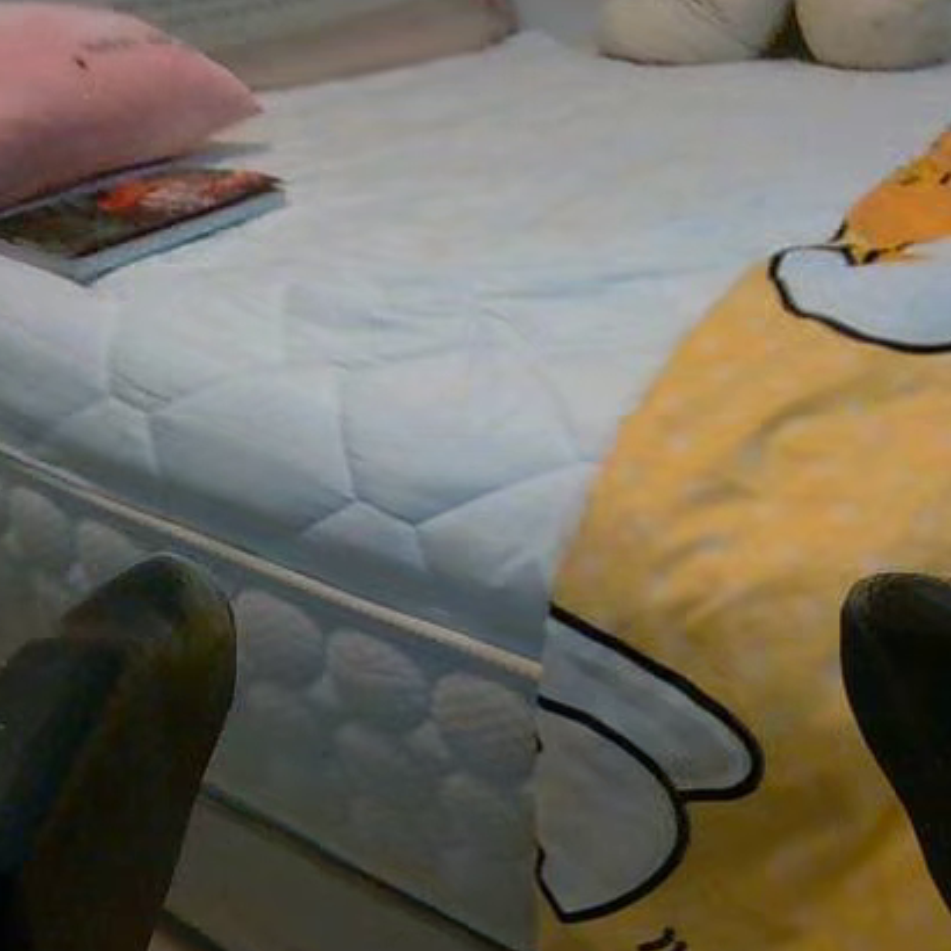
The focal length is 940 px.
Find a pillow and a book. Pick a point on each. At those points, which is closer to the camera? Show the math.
Pillow: at (864, 17), depth ≈ 110.4 cm
Book: at (84, 230), depth ≈ 69.4 cm
Depths: 69.4 < 110.4
Answer: book
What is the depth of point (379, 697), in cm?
46.2
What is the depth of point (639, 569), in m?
0.384
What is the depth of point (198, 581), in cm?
9.8
